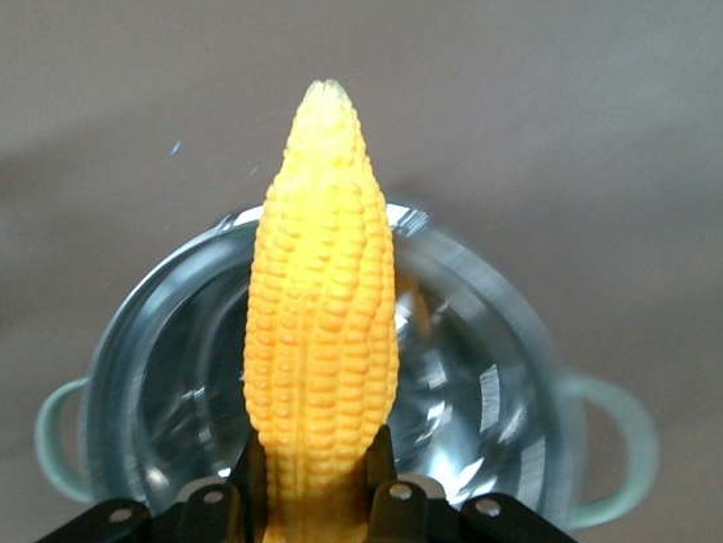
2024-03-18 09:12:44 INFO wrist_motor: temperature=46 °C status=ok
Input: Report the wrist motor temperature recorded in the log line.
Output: 46 °C
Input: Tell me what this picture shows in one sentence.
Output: A black gripper holds a yellow ear of corn above a shiny metal pot with two pale green handles on a grayish-brown surface.
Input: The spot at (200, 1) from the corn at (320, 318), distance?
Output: approximately 31.8 cm
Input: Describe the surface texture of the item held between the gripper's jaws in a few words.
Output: Bumpy rows of kernels
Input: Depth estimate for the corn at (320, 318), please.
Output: approximately 13.6 cm
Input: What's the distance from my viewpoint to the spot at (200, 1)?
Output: approximately 35.6 cm
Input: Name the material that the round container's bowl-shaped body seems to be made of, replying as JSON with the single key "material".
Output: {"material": "metal"}
